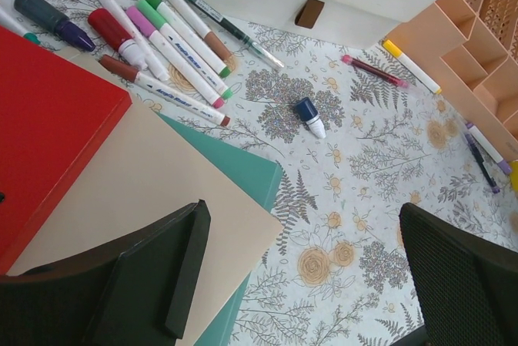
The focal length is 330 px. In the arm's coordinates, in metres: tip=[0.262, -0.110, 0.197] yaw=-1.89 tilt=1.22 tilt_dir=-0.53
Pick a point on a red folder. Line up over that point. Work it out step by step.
Red folder: pixel (52, 109)
Going straight down, the gripper lands at: (205, 236)
Offset right in the picture ~ -0.128 m
Offset up in the picture ~ 0.084 m
Picture right, in the arm's axes = (cos(yaw), sin(yaw)) = (cos(-1.89), sin(-1.89)) = (-0.314, -0.949)
Picture up, in the arm's axes = (-sin(yaw), cos(yaw)) = (0.949, -0.314)
Move = offset right * picture right + offset up * picture up = -0.128 * (-0.314, -0.949) + 0.084 * (0.949, -0.314) = (0.120, 0.095) m
New position = tip + move = (0.262, -0.110) + (0.120, 0.095) = (0.382, -0.015) m
Distance to move = sqrt(0.120**2 + 0.095**2) = 0.153 m
Already lined up (within 0.02 m)? 0.153 >= 0.02, so no
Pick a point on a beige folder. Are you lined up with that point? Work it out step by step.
Beige folder: pixel (148, 174)
Going straight down, the gripper lands at: (205, 236)
Offset right in the picture ~ -0.056 m
Offset up in the picture ~ 0.046 m
Picture right, in the arm's axes = (cos(yaw), sin(yaw)) = (cos(-1.89), sin(-1.89)) = (-0.314, -0.949)
Picture up, in the arm's axes = (-sin(yaw), cos(yaw)) = (0.949, -0.314)
Move = offset right * picture right + offset up * picture up = -0.056 * (-0.314, -0.949) + 0.046 * (0.949, -0.314) = (0.061, 0.039) m
New position = tip + move = (0.262, -0.110) + (0.061, 0.039) = (0.323, -0.071) m
Distance to move = sqrt(0.061**2 + 0.039**2) = 0.072 m
Lined up (within 0.02 m)? 0.072 >= 0.02, so no
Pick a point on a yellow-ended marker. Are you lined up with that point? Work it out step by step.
Yellow-ended marker: pixel (388, 45)
Going straight down, the gripper lands at: (205, 236)
Offset right in the picture ~ 0.237 m
Offset up in the picture ~ 0.285 m
Picture right, in the arm's axes = (cos(yaw), sin(yaw)) = (cos(-1.89), sin(-1.89)) = (-0.314, -0.949)
Picture up, in the arm's axes = (-sin(yaw), cos(yaw)) = (0.949, -0.314)
Move = offset right * picture right + offset up * picture up = 0.237 * (-0.314, -0.949) + 0.285 * (0.949, -0.314) = (0.196, -0.314) m
New position = tip + move = (0.262, -0.110) + (0.196, -0.314) = (0.458, -0.424) m
Distance to move = sqrt(0.196**2 + (-0.314)**2) = 0.370 m
Lined up (within 0.02 m)? 0.370 >= 0.02, so no
